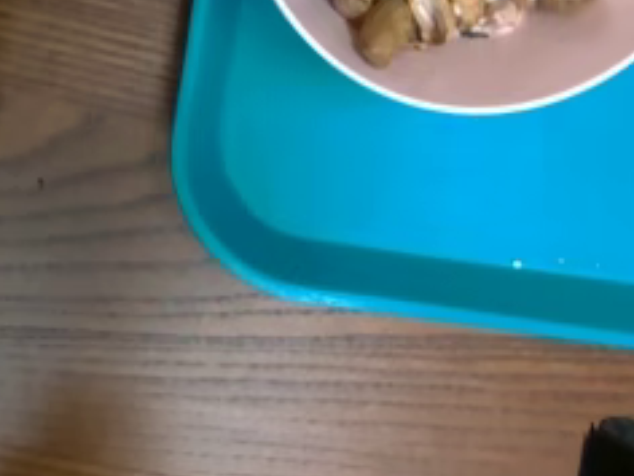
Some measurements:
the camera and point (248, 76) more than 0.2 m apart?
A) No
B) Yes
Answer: B)
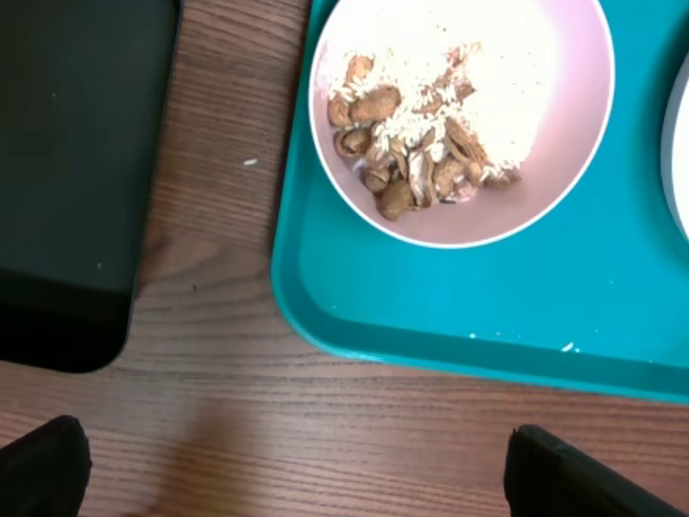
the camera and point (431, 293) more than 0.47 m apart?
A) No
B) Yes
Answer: A)
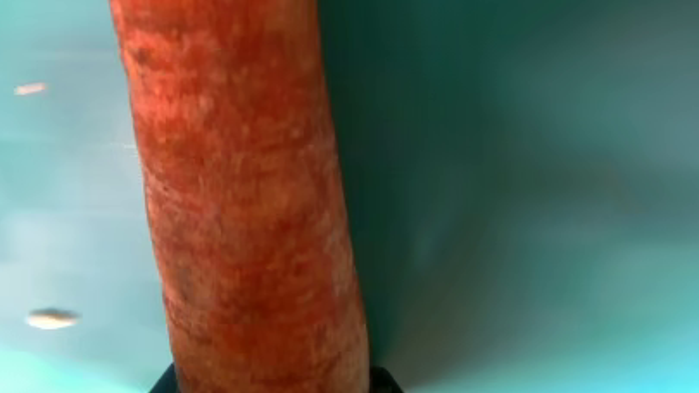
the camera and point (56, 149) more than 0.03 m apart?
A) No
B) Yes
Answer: B)
